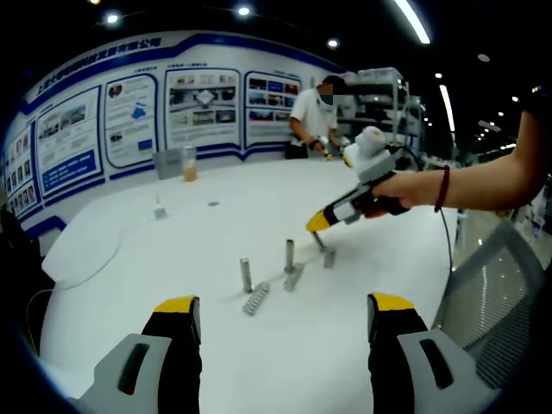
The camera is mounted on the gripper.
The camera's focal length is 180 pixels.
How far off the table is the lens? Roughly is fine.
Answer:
0.21 meters
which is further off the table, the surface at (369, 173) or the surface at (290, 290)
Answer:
the surface at (369, 173)
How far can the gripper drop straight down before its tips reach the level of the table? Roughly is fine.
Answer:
0.11 meters
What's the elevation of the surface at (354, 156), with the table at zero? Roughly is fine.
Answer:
0.18 meters
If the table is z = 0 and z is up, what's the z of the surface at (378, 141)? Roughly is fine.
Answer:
0.21 meters
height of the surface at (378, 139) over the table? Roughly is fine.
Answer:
0.21 meters
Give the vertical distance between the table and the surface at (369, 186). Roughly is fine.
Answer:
0.14 meters
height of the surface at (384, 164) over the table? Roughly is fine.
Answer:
0.17 meters
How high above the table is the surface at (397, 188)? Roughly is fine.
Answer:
0.14 meters
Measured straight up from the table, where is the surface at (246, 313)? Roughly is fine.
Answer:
0.00 meters
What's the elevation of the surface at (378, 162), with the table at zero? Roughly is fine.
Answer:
0.18 meters
